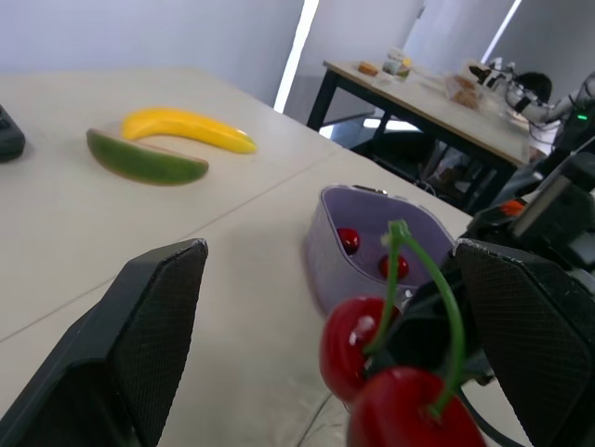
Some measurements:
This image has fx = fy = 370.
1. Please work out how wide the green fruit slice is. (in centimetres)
Somewhere near 4.2 cm.
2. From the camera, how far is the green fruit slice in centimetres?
About 40.2 cm.
